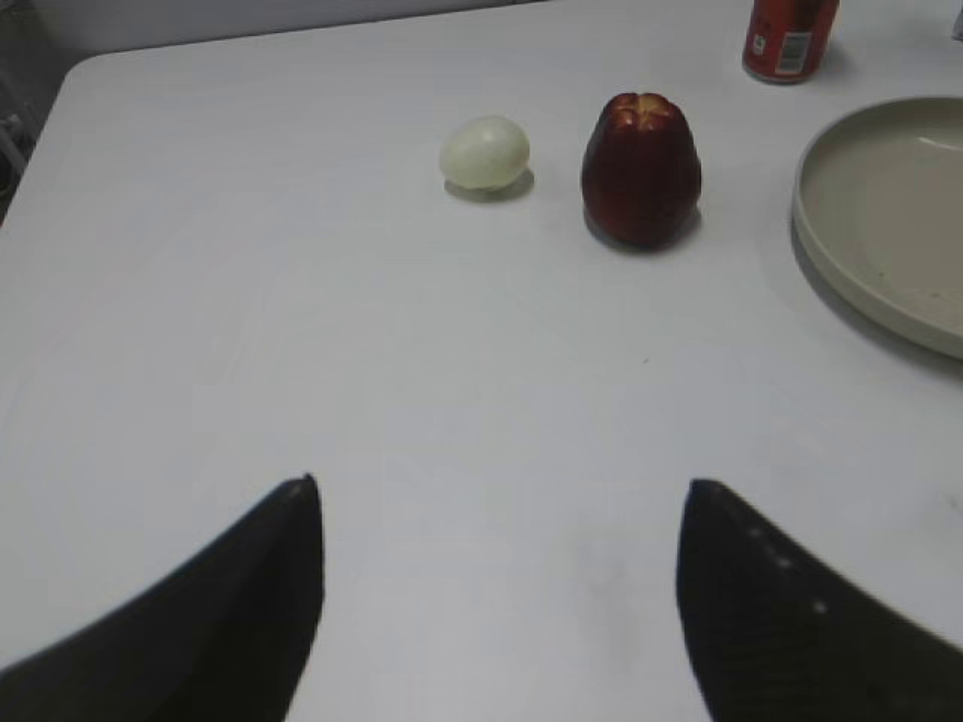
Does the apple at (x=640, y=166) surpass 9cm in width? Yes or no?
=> No
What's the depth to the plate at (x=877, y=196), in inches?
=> Maybe 16.9in.
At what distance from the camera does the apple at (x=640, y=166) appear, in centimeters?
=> That's 38.2cm.
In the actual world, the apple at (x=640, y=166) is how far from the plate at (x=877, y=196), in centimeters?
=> ~15.3cm
